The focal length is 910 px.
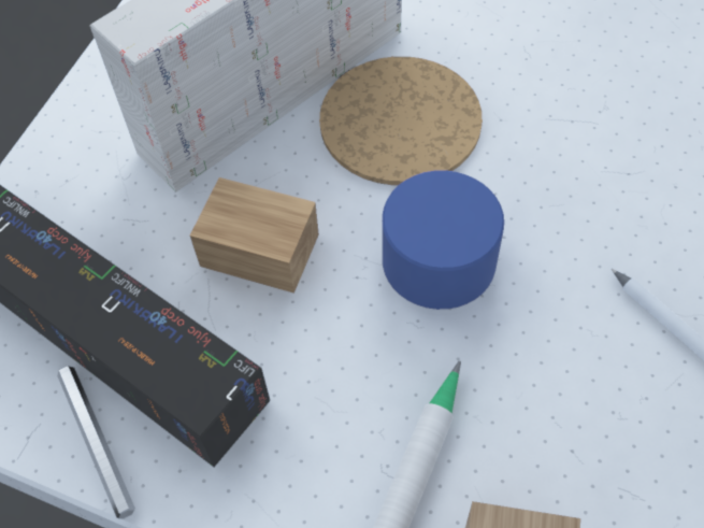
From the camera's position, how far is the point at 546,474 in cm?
39.9

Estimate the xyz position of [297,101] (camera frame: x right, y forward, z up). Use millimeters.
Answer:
(-31, 509, 90)

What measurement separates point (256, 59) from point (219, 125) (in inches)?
1.55

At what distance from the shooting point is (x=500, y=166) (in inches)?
19.16

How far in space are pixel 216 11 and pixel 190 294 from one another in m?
0.136

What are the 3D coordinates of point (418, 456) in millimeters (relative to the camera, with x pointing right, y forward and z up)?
(28, 390, -82)

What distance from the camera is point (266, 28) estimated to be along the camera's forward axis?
1.476 ft

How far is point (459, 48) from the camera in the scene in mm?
532

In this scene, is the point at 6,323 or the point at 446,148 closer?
the point at 6,323

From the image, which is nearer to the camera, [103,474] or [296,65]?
[103,474]

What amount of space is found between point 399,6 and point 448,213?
6.14 inches

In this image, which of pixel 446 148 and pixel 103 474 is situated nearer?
pixel 103 474

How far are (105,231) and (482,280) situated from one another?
0.195m

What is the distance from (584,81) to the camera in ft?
1.692

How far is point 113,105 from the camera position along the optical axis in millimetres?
518

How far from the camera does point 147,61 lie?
0.407 m

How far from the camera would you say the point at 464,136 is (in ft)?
1.617
